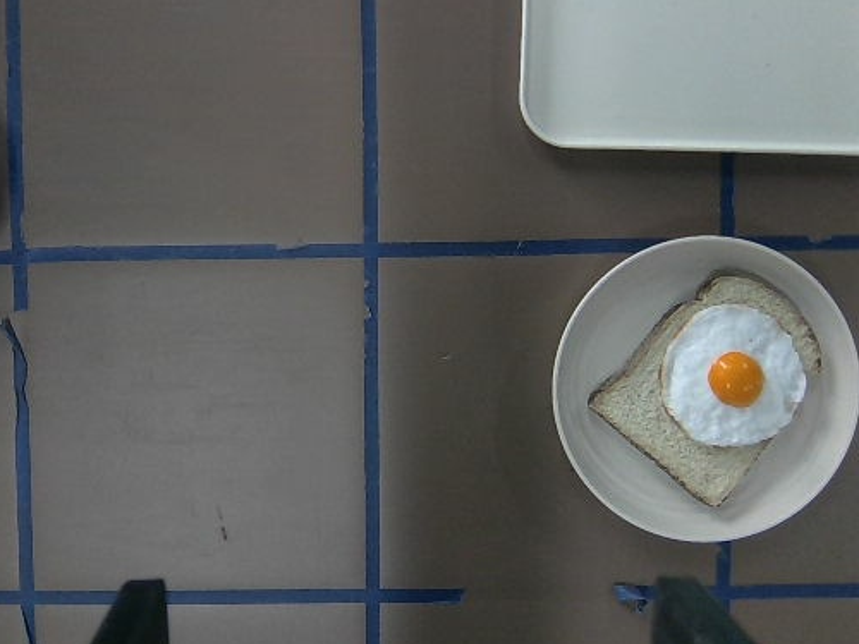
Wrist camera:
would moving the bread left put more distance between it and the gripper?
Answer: no
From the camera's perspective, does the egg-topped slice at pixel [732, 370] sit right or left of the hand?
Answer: right
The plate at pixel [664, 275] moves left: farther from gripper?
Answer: no
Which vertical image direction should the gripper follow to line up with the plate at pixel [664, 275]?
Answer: up
